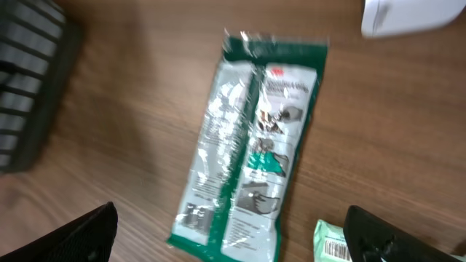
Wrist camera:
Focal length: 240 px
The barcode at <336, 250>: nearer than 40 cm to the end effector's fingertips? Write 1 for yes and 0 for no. 1
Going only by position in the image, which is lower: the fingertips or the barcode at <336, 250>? the barcode at <336, 250>
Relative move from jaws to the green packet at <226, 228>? 0.6 cm left / 14.8 cm down / 13.1 cm forward
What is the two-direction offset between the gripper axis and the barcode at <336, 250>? 10.3 cm right / 13.3 cm down
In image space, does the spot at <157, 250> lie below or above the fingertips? below
